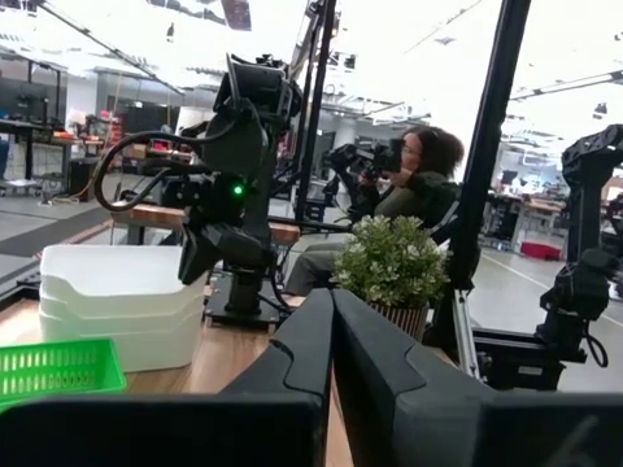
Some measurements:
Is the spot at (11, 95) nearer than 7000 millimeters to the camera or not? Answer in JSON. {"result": true}
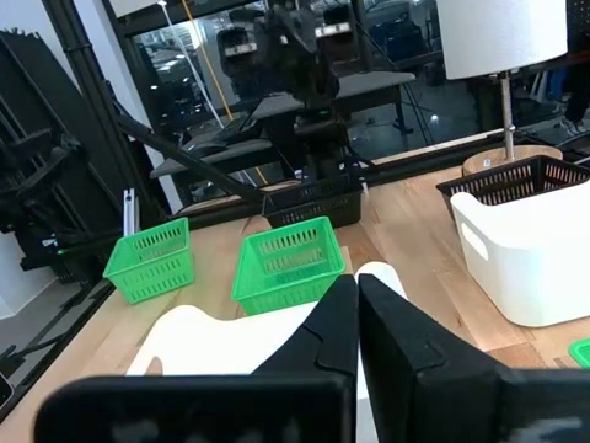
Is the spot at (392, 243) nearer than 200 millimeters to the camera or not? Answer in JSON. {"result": false}
